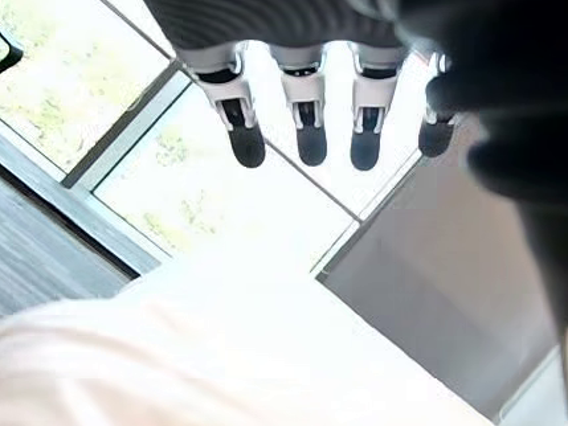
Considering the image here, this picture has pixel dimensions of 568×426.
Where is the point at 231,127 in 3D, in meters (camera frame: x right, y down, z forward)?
(-0.019, -0.032, 0.151)

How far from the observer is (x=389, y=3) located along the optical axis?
5.9 cm

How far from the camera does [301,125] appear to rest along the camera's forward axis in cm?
16.2

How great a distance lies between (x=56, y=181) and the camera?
227.0cm

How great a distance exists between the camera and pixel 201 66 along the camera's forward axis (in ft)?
0.333

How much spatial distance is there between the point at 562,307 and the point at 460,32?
4.8cm

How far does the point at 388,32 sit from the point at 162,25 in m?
0.049

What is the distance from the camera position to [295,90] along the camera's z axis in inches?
5.41

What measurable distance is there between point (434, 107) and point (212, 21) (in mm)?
50

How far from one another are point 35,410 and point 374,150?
7.16 inches

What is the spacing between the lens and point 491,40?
0.053 m

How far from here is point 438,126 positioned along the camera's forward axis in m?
0.149

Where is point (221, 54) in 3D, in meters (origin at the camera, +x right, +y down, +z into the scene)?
(-0.015, -0.038, 0.096)

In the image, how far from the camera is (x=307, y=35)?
0.281 feet

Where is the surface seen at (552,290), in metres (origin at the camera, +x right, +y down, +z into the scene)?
(0.045, 0.013, 0.064)

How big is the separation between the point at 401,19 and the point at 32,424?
8.19 inches

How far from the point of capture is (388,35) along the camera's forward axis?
8.7cm
